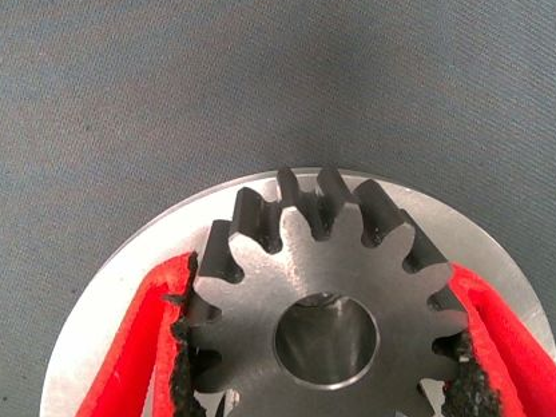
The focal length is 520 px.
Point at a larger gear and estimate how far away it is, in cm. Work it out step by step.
Position in the image: (324, 280)
Endpoints: (206, 302), (463, 328)
Apparent size = √((463 - 206)² + (328 - 302)²) = 258 px
True size ≈ 3.8 cm
Distance = focal length × true size / apparent size = 520 × 3.8 / 258 = 7.7 cm
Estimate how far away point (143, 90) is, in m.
0.130
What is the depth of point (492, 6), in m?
0.135
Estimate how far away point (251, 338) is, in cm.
7.6
